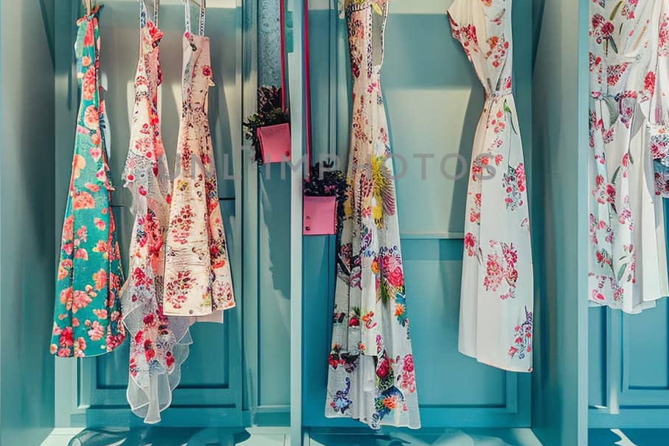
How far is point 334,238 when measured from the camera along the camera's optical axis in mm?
2415

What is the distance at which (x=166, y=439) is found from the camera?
2342 mm

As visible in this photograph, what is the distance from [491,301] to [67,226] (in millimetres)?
1415

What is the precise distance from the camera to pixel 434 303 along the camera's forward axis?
7.98 ft

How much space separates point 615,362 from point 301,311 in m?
1.30

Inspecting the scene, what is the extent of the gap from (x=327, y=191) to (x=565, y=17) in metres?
0.95

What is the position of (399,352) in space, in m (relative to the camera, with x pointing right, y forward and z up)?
(0.21, 2.12, -0.42)

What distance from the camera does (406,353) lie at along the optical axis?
6.98 ft

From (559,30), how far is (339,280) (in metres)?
1.12

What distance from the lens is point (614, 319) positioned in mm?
2455

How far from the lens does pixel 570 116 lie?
197 cm

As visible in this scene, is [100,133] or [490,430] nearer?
[100,133]

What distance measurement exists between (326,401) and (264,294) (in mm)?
453

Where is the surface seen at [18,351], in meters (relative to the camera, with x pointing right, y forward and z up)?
(-1.03, 2.08, -0.42)

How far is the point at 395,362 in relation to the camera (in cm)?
212

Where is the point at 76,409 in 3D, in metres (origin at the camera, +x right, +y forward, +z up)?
(-0.97, 2.43, -0.70)

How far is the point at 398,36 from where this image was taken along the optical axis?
232 cm

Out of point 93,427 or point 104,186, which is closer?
point 104,186

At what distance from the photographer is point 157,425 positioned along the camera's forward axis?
2461 millimetres

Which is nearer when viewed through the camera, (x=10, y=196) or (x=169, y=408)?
(x=10, y=196)

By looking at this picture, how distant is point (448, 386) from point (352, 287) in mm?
636
